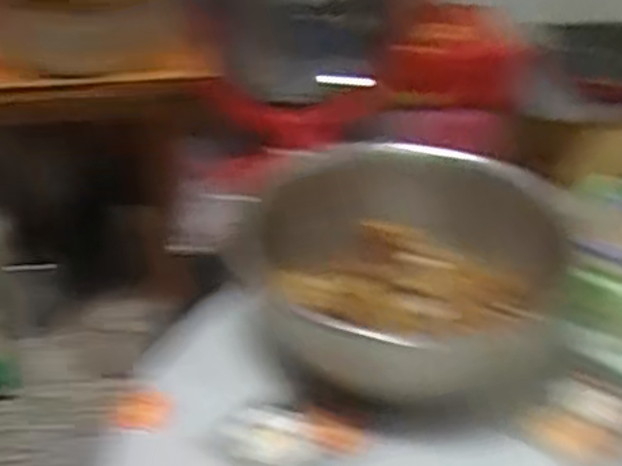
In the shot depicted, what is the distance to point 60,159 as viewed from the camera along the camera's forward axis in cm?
136.3

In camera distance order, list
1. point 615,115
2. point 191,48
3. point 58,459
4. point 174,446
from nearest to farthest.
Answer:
point 174,446
point 191,48
point 58,459
point 615,115

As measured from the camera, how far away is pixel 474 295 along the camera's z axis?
0.923 meters

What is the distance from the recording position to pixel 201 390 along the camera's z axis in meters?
0.825

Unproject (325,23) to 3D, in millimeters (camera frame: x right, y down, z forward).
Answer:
(26, -369, 1523)

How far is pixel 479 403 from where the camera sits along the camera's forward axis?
808 millimetres

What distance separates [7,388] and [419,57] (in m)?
1.007

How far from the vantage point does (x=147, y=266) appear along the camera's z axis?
5.140ft

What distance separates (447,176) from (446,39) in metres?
0.908

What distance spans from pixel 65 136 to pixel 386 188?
1.923ft

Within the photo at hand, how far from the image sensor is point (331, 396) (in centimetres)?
80.5

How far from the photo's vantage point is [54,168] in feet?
4.531

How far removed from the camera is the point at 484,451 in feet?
2.557

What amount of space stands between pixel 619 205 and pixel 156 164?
2.432 ft

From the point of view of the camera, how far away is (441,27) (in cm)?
177.0

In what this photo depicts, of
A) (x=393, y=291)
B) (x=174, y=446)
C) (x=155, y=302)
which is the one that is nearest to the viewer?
(x=174, y=446)

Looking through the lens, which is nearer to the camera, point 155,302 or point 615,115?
point 155,302

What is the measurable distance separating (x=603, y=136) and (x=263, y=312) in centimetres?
138.3

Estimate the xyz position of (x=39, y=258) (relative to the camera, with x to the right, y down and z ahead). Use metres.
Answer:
(-0.482, 0.045, 1.516)

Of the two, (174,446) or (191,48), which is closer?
(174,446)

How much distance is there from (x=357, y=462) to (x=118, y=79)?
68.3 cm

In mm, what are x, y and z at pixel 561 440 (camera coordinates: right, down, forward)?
(228, 190, 798)

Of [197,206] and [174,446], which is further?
[197,206]
